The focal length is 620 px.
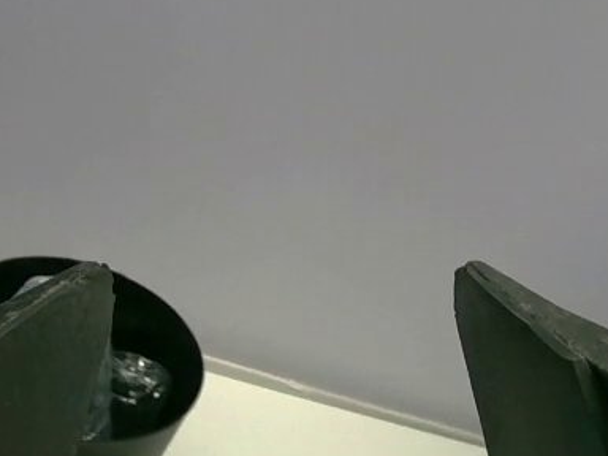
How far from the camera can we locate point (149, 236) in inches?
32.03

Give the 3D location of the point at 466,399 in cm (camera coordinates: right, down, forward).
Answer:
(26.9, 28.4, 103.6)

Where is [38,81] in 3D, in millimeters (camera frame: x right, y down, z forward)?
(-304, -168, 700)

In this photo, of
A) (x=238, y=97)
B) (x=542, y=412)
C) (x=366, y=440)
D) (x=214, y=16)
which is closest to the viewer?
(x=542, y=412)

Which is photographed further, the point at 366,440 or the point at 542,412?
the point at 366,440

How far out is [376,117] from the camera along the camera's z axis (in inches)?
30.50

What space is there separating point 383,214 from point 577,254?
31.5cm

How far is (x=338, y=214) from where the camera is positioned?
83.4cm

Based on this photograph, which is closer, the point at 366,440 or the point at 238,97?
the point at 238,97

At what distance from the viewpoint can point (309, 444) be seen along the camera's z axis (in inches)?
33.95

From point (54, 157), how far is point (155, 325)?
0.32m

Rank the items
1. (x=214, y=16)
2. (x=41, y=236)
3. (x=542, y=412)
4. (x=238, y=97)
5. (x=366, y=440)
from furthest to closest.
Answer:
(x=366, y=440)
(x=41, y=236)
(x=238, y=97)
(x=214, y=16)
(x=542, y=412)

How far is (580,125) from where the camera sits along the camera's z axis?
818mm

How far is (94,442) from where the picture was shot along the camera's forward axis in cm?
38.5

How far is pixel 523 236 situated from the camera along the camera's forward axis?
2.930 feet

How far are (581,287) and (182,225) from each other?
611 mm

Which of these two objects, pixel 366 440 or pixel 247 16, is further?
pixel 366 440

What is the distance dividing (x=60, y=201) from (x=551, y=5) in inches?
25.54

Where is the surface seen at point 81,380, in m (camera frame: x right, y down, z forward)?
(-0.046, 0.031, 0.129)

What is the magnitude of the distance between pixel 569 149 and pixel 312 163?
35.3cm

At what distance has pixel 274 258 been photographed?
85.4 centimetres

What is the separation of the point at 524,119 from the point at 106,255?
578 millimetres

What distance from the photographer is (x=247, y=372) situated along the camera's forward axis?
3.031 feet
